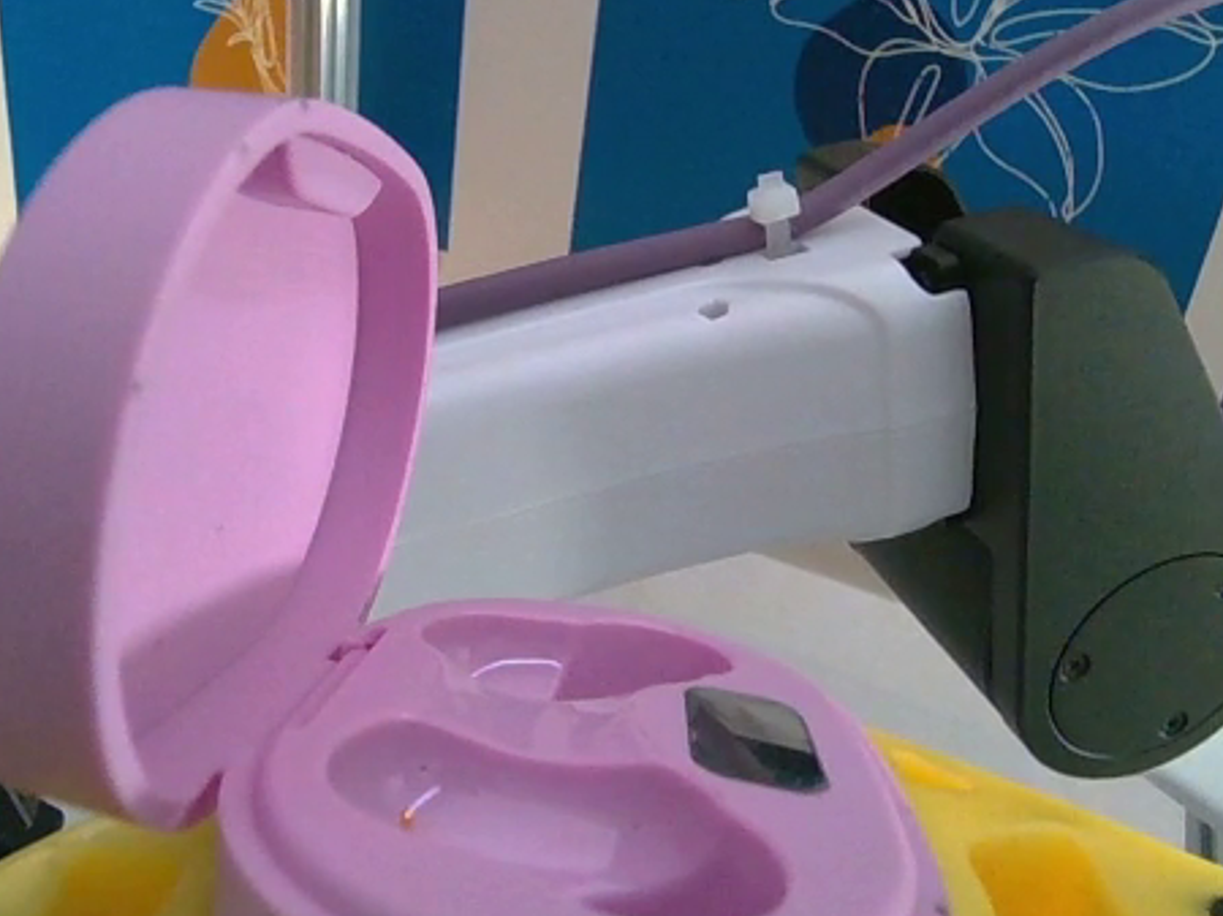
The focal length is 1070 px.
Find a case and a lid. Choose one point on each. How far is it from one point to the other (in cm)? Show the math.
Case: at (517, 819), depth ~ 6.3 cm
Lid: at (226, 411), depth ~ 7.2 cm
Gap across the image ~ 3.1 cm
Depth gap = 7.2 - 6.3 = 0.9 cm
Total distance = sqrt(gap across the image**2 + depth gap**2) = sqrt(3.1**2 + 0.9**2) = 3.2 cm
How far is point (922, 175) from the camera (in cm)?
22.2
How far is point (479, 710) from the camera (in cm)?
7.0
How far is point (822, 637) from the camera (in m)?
0.654
